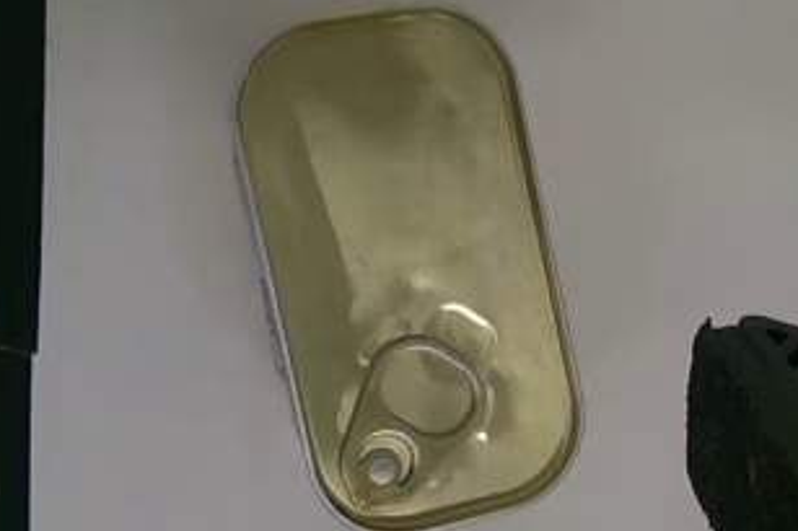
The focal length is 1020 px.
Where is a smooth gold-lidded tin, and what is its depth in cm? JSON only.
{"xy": [389, 159], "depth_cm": 19.6}
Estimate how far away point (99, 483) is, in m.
0.230
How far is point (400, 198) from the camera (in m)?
0.197
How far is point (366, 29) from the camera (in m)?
0.195
